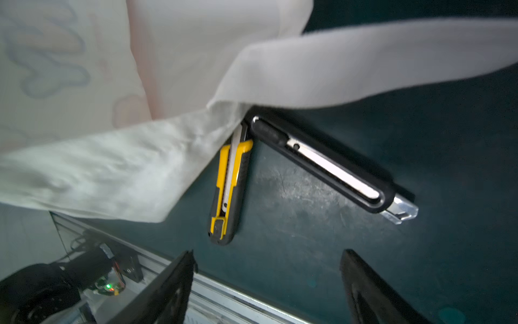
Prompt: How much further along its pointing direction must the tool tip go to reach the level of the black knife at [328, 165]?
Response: Approx. 0.07 m.

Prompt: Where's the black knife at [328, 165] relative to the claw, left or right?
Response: Right.

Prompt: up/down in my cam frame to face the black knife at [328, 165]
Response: Up.

